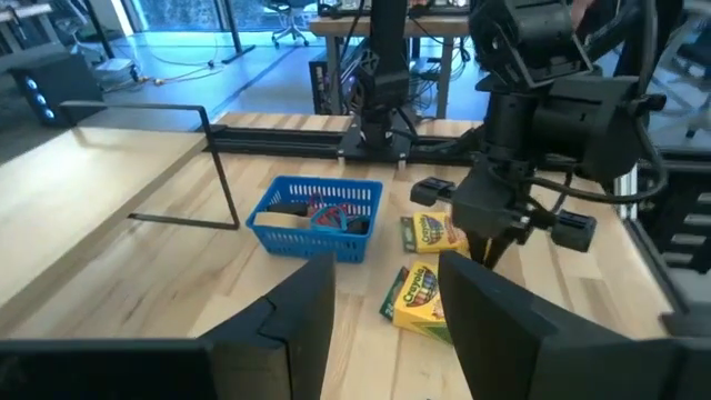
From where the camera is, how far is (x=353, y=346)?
1.169 feet

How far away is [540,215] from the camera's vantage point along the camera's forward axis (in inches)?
13.44

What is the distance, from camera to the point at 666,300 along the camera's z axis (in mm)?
376

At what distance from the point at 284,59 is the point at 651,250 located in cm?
420.1

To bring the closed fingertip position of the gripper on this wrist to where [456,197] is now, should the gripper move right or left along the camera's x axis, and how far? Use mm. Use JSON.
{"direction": "right", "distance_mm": 77}

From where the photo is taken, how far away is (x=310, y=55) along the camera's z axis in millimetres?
4149

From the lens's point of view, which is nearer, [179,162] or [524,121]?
[524,121]

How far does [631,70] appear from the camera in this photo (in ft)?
1.56

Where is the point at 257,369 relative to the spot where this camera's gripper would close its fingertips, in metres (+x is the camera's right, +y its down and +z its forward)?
(-0.023, 0.002, -0.065)

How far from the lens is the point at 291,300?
7.2cm

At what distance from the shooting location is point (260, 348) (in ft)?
0.15

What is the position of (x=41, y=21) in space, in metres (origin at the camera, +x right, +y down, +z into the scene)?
(-2.738, -1.574, 3.092)

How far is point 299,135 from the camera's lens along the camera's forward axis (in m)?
0.71

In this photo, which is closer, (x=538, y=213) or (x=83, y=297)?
(x=538, y=213)

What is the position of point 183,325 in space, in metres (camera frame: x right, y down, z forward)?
(-0.188, 0.132, 0.387)

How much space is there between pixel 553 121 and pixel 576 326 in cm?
26.3

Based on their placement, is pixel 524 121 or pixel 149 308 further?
pixel 149 308

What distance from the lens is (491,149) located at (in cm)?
33.3

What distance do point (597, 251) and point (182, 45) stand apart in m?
5.36

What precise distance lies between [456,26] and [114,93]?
3.39 meters

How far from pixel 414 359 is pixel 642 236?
35.0 centimetres

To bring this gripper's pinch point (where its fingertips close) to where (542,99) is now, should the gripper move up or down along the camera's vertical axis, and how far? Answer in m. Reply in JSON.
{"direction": "up", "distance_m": 0.103}

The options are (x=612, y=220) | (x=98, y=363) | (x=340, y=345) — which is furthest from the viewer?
(x=612, y=220)

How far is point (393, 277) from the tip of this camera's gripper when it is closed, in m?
0.32

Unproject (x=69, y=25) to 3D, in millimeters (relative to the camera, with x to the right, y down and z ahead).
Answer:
(-2867, -1774, 3541)

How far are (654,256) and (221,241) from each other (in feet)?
1.80

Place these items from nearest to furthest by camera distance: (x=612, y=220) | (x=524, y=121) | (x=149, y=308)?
1. (x=524, y=121)
2. (x=149, y=308)
3. (x=612, y=220)
